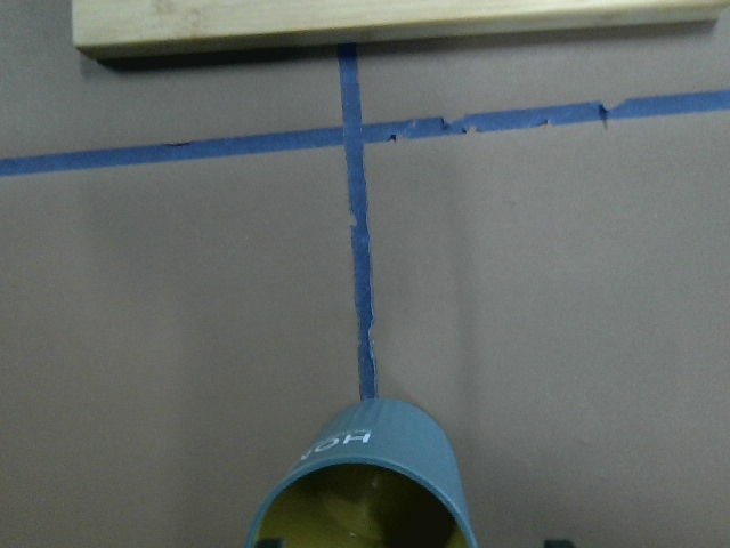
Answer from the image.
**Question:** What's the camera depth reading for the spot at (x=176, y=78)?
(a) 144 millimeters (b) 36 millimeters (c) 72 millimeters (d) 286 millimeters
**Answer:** d

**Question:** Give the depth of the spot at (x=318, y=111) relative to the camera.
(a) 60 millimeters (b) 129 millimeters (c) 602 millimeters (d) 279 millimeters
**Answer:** d

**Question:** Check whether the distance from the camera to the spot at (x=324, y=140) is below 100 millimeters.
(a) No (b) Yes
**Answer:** a

